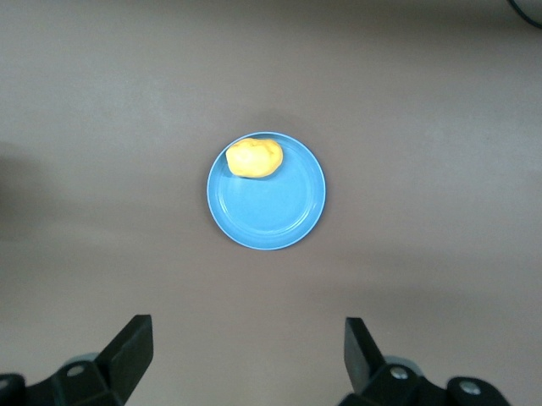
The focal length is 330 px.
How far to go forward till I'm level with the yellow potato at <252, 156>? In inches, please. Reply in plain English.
For the fingertips to be even with the yellow potato at <252, 156>, the arm must advance 14.2 in.
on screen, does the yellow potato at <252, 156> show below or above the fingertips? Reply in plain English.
The yellow potato at <252, 156> appears above the fingertips in the picture.
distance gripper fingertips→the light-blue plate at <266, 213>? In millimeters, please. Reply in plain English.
The distance from the fingertips to the light-blue plate at <266, 213> is 405 mm.
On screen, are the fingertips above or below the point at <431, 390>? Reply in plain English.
In the photo, the fingertips are above the point at <431, 390>.
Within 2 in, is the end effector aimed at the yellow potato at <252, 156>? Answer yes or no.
No
